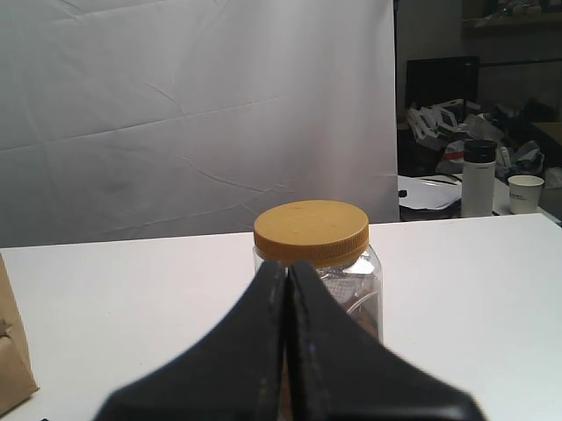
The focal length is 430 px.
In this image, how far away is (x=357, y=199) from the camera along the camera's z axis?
39.52 inches

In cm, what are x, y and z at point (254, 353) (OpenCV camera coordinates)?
(-0.4, 2.6, 7.0)

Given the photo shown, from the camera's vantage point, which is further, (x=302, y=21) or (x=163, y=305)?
(x=302, y=21)

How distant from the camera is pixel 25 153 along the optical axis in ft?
3.416

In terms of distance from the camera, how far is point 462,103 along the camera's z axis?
3.376 m

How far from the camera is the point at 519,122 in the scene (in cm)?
314.8

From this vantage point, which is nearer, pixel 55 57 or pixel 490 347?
pixel 490 347

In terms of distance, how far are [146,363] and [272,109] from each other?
0.651 meters

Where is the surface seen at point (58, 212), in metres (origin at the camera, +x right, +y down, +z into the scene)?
(-0.554, 0.048, 1.092)

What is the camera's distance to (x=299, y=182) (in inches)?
40.25

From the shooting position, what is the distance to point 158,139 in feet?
3.324

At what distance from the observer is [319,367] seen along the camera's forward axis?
6.5 cm

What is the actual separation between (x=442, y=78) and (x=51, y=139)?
3223mm

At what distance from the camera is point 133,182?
105.6 centimetres

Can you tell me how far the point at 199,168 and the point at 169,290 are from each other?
19.57 inches

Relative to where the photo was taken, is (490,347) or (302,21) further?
(302,21)

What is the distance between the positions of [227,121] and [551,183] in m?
2.561

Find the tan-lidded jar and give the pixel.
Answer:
(317, 263)
